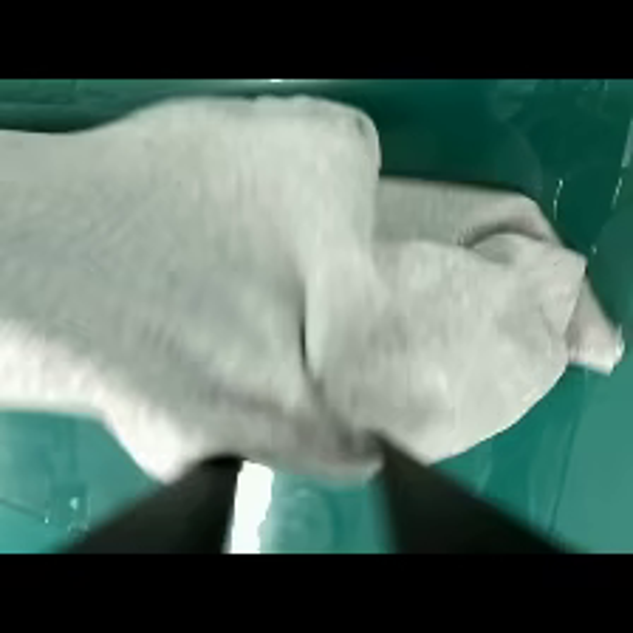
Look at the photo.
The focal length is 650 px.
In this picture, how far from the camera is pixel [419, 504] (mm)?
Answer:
around 125 mm
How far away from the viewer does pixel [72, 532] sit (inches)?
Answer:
around 20.7 in
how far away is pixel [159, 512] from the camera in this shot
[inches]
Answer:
around 4.6 in
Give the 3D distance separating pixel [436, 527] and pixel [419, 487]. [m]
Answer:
around 0.020 m
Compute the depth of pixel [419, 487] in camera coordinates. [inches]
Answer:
around 5.2 in
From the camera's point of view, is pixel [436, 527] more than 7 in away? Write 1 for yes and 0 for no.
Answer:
0
